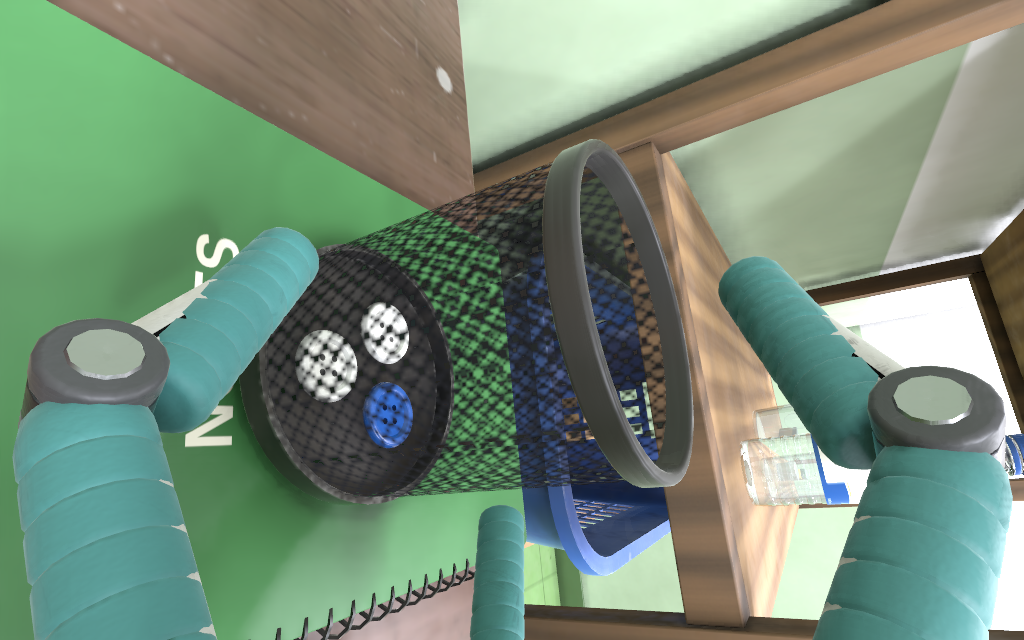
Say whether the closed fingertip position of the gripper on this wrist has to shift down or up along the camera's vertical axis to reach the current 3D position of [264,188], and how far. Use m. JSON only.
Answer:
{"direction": "up", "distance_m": 0.052}

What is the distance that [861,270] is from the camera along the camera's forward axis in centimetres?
107.8

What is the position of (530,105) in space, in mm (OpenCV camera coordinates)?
(17, -193, 464)

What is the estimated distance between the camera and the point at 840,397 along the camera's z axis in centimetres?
7.4

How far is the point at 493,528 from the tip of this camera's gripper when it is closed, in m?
0.053

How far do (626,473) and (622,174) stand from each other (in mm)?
78

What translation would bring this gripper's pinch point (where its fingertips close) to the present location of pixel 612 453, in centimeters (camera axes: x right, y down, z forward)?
(1.9, 1.3, -3.3)

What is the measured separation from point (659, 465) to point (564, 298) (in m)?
0.058

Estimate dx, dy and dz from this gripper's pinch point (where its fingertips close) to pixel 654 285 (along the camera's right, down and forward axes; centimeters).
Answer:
(4.4, -2.3, 3.0)

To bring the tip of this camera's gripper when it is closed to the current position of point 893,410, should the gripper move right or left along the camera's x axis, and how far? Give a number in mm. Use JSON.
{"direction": "right", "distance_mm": 50}

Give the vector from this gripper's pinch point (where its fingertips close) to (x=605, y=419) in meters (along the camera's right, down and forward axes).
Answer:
(0.016, 0.005, -0.037)

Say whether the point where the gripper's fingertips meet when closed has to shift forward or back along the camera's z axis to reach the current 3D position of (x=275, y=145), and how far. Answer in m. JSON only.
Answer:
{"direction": "forward", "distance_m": 0.033}

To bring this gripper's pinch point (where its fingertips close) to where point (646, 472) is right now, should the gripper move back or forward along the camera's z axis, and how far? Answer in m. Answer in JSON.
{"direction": "back", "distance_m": 0.030}

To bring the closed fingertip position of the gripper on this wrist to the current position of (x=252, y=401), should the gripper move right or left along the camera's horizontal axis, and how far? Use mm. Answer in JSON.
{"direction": "left", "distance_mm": 66}

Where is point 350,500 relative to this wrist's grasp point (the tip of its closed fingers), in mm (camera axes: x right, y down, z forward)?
(-46, 38, 16)

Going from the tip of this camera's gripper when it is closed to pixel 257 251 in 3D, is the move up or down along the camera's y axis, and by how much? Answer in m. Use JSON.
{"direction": "up", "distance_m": 0.025}

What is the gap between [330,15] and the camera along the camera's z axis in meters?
0.218

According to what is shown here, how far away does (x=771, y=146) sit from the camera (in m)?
0.571

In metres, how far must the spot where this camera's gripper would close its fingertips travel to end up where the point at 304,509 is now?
0.073

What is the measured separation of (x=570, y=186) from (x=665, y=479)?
62 millimetres
